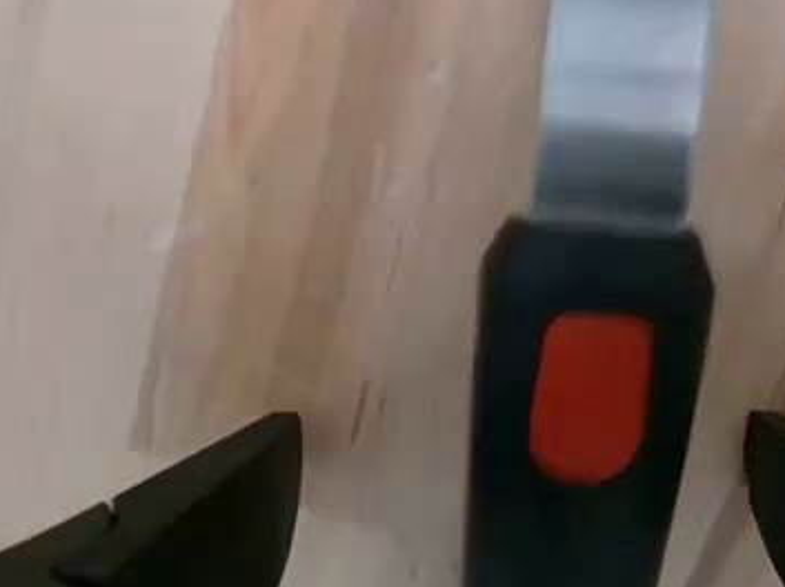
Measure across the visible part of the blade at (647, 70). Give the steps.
True size ≈ 1.8 cm
Edge pixels: (546, 62), (704, 75)
Apparent size = √((704 − 546)² + (75 − 62)²) = 159 px
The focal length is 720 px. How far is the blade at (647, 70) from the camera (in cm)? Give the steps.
Distance from the camera = focal length × true size ÷ apparent size = 720 × 1.8 ÷ 159 = 8.2 cm
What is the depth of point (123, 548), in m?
0.066
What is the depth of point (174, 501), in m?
0.076
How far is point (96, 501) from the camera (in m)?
0.117
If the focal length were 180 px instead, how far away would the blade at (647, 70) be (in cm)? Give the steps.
Distance from the camera = focal length × true size ÷ apparent size = 180 × 1.8 ÷ 159 = 2.0 cm
